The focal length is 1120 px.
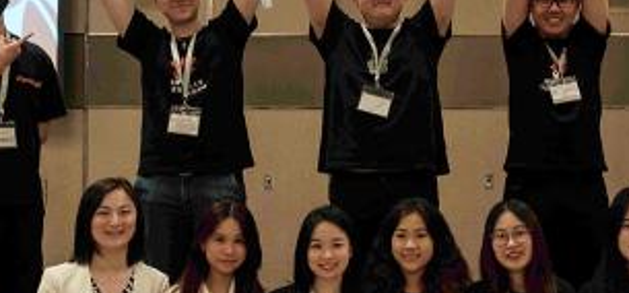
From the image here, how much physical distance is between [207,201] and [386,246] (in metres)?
0.65

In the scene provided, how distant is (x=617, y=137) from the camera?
6591mm

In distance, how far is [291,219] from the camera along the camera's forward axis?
6699 millimetres

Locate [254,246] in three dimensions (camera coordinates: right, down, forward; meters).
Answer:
(-0.19, 0.32, 3.63)

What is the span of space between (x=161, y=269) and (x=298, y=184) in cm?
282

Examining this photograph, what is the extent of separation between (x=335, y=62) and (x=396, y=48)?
0.22 meters

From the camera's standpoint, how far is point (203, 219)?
3.61m

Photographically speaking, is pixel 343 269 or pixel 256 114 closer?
pixel 343 269

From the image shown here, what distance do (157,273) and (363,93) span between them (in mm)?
884

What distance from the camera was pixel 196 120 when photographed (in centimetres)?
384

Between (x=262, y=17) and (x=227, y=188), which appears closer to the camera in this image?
(x=227, y=188)

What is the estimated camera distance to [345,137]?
3.71 meters

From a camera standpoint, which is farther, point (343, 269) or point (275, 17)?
point (275, 17)

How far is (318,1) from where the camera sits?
3.85 m

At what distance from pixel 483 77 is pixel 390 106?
3.09 m

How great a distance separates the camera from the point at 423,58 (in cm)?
376

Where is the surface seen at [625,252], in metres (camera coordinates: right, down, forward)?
(0.97, 0.33, 3.46)

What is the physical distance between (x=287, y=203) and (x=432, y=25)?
3.03 meters

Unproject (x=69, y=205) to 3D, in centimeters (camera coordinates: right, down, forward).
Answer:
(-145, 35, 678)

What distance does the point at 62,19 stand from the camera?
6.66 meters

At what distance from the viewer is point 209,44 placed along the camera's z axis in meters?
3.91
